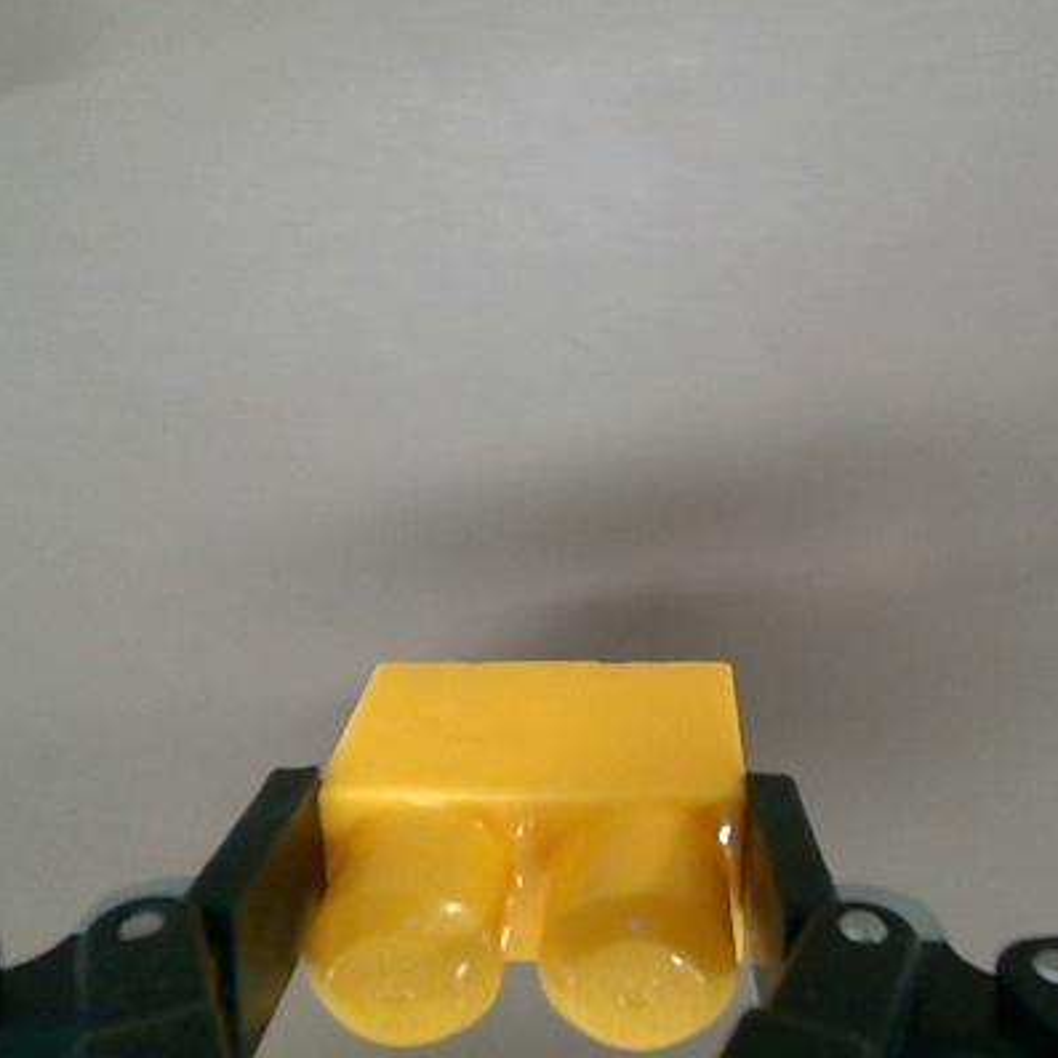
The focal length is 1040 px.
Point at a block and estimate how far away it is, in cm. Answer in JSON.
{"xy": [521, 811], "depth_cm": 14.1}
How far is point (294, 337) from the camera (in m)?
0.311
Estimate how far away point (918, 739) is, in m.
0.324
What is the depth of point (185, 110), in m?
0.303
